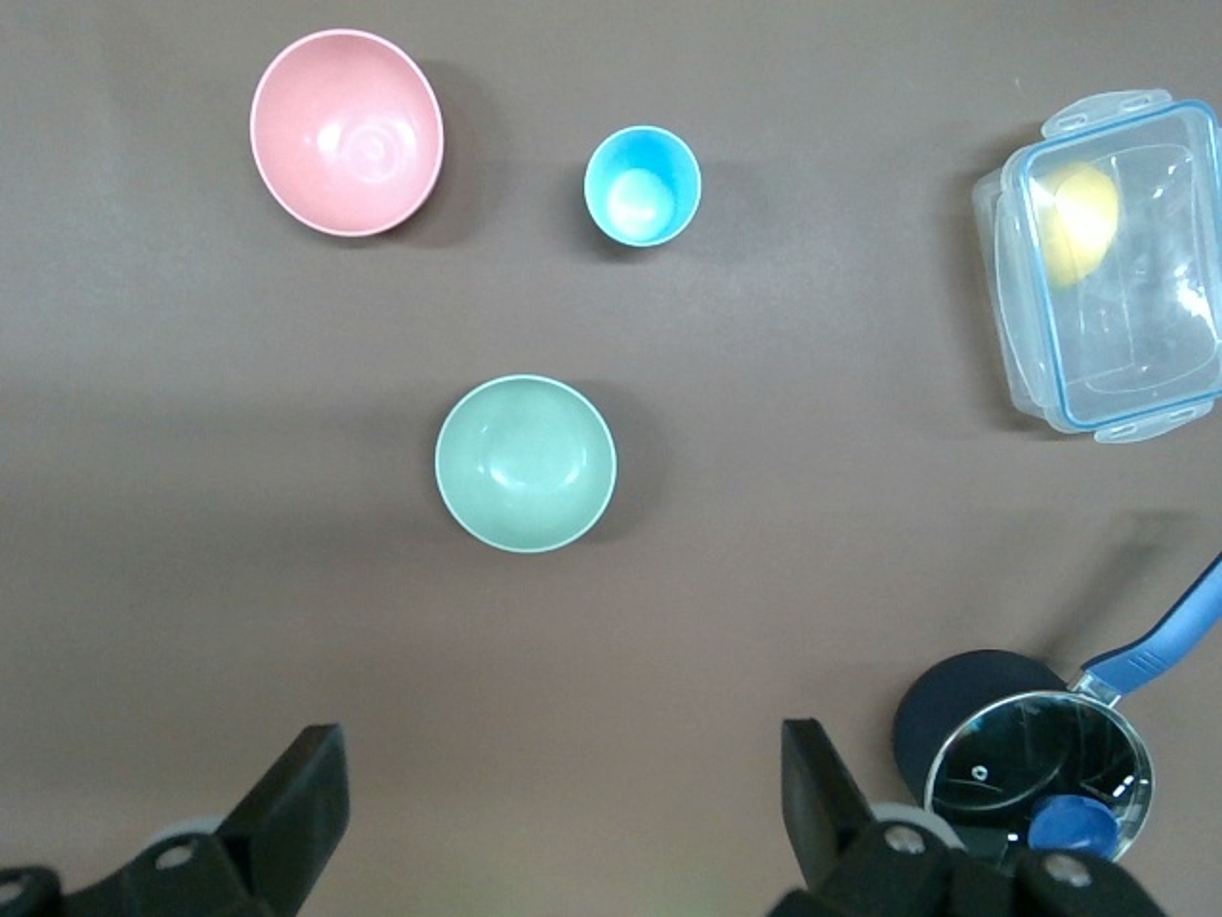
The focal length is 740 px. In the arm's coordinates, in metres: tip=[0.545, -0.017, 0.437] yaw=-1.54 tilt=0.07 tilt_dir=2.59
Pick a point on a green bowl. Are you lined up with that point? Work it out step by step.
Green bowl: pixel (524, 444)
Spot straight below the gripper: (616, 448)
Error right in the image ≈ -0.074 m
Error up in the image ≈ -0.001 m
Image right, in the arm's axes = (cos(yaw), sin(yaw)) = (cos(-1.54), sin(-1.54)) = (0.031, -1.000)
Image up, in the arm's axes = (-sin(yaw), cos(yaw)) = (1.000, 0.031)
Move = error right × image right + error up × image up = -0.074 × (0.031, -1.000) + (-0.001) × (1.000, 0.031) = (-0.003, 0.074) m
Goal = tip + move = (0.545, -0.017) + (-0.003, 0.074) = (0.542, 0.057) m
Length of the move = √((-0.003)² + 0.074²) = 0.074 m
Lined up (within 0.02 m)? 0.074 ≥ 0.02, so no
